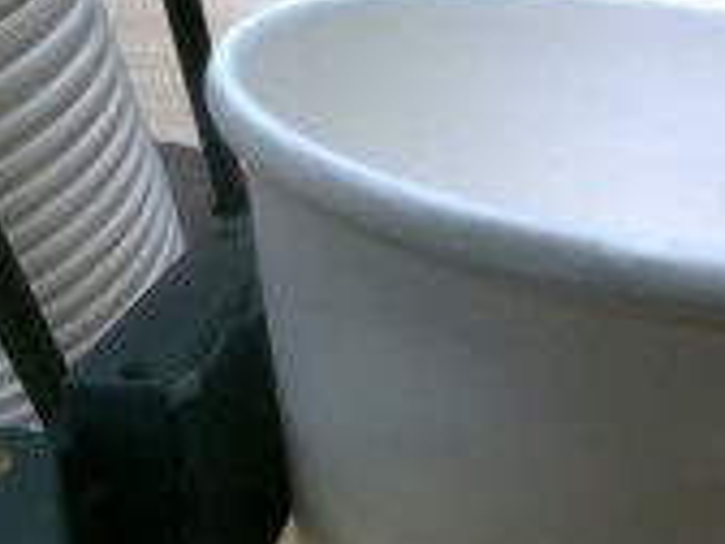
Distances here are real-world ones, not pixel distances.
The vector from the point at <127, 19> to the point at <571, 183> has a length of nine inches.
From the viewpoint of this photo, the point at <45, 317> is six inches away.
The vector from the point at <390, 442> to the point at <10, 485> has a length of one inch.
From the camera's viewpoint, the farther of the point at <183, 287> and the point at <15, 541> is the point at <183, 287>.
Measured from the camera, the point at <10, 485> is three inches away.
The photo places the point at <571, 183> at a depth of four inches.
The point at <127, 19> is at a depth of twelve inches.
